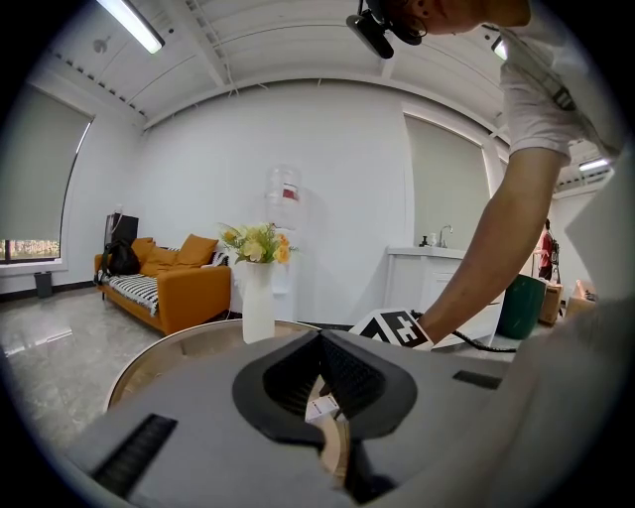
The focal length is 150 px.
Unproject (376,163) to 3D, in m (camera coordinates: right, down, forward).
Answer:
(0.554, -0.857, 1.245)

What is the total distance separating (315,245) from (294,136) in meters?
1.140

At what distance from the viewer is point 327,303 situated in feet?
4.230

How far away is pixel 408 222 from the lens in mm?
1243

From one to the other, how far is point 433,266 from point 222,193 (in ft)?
6.214

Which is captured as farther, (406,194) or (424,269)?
(406,194)

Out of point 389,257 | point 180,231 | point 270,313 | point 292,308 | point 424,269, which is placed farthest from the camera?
point 180,231

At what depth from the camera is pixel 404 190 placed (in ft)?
4.064

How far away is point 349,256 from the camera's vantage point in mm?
1273

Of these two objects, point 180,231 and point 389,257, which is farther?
point 180,231

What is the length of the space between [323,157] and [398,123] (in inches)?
38.75

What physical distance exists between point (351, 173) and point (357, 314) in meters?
1.286

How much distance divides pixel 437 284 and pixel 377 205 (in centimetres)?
80.9

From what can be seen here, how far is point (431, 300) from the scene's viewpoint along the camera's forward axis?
767mm

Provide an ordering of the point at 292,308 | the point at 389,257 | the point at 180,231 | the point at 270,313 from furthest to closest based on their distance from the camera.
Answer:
1. the point at 180,231
2. the point at 389,257
3. the point at 292,308
4. the point at 270,313

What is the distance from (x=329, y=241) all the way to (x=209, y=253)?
44.36 inches

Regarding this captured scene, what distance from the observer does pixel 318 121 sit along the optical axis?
4.151ft

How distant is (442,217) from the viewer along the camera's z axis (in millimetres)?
1311

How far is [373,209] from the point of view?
49.44 inches

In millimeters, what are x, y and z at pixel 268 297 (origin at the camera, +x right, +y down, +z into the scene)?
(-138, 122, 396)

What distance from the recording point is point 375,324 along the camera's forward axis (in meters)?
0.180

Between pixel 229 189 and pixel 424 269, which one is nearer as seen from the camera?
pixel 424 269

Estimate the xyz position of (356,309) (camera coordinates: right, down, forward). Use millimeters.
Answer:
(346, 502, 1277)
